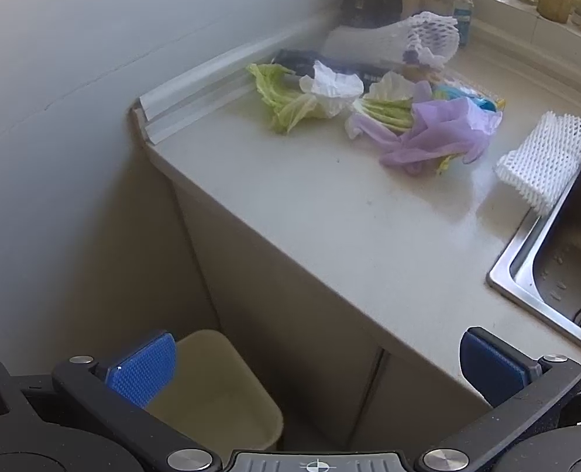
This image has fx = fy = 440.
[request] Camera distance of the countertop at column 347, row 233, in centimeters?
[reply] 43.5 centimeters.
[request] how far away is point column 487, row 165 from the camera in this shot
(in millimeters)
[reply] 495 millimeters or so.
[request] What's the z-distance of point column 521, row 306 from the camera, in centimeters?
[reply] The camera is 36.4 centimeters from point column 521, row 306.
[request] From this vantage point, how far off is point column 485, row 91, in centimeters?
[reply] Somewhere near 57.3 centimeters.
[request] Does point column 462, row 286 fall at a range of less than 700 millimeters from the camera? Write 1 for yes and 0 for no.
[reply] 1
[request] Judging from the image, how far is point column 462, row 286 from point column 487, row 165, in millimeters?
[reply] Roughly 189 millimeters.
